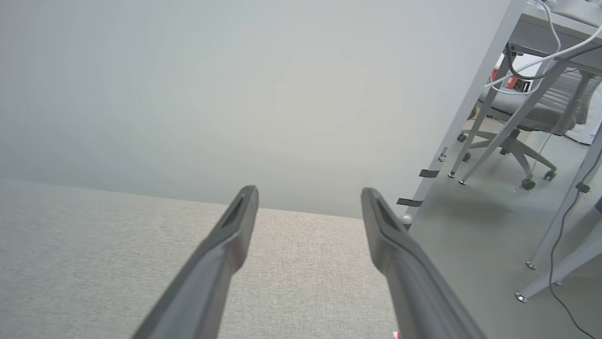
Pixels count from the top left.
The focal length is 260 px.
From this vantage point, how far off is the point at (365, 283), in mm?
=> 348 mm
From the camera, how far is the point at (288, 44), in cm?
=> 47.7 cm
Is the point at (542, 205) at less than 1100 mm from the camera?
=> no
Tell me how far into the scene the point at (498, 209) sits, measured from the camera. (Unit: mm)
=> 1513 mm
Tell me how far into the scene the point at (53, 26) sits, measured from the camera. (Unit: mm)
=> 459 mm
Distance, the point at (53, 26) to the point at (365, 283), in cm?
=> 70.3 cm
